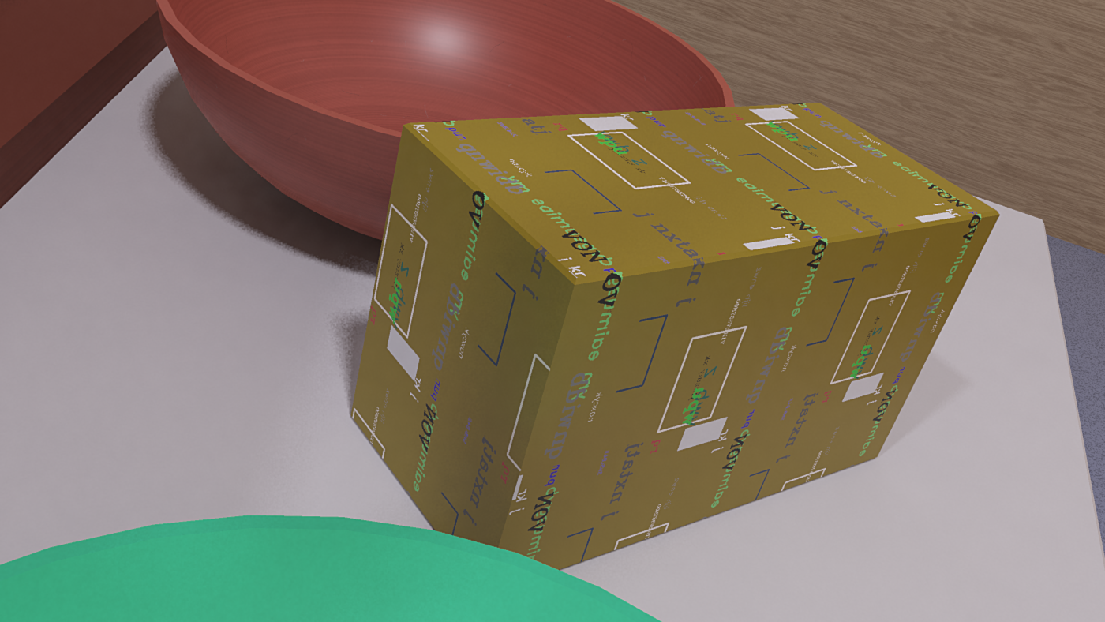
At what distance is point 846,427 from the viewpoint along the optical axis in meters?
0.278

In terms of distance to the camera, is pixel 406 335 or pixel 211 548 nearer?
pixel 211 548

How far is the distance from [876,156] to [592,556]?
11.9cm

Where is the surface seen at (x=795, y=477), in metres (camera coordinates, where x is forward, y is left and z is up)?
(0.278, -0.061, -0.042)

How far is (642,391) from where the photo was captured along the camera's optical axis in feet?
0.709

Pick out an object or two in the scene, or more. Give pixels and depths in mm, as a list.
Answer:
- box (648, 315): 203 mm

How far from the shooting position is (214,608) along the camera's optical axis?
0.177 meters

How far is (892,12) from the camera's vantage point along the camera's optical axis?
2492mm

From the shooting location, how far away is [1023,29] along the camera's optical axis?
7.958ft

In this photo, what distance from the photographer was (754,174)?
0.244m

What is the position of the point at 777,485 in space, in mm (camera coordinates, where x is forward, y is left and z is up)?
(274, -56, -43)

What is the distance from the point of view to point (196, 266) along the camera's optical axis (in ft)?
0.987

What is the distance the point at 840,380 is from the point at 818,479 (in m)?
0.036

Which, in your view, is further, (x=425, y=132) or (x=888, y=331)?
(x=888, y=331)

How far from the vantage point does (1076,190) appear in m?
2.542

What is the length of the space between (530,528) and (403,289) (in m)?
0.056

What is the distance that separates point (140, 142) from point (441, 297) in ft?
0.578

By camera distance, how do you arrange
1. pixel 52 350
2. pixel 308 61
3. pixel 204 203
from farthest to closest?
pixel 308 61 → pixel 204 203 → pixel 52 350
